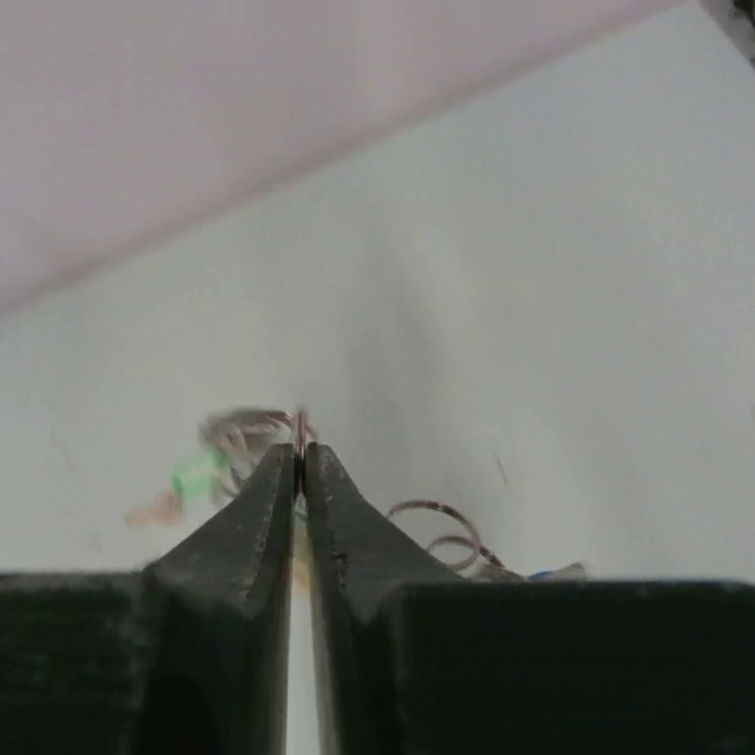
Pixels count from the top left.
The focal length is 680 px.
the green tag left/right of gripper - Left
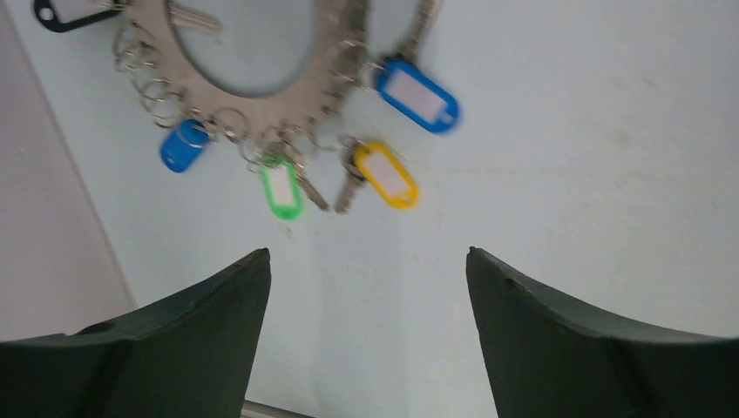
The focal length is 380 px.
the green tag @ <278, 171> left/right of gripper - Left
